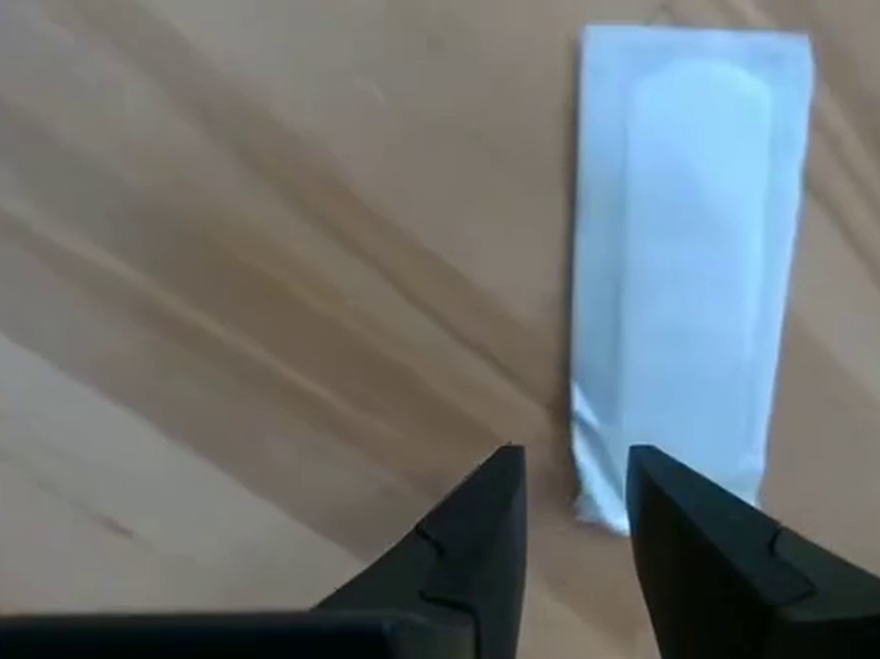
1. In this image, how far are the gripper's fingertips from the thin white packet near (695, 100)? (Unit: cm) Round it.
6 cm
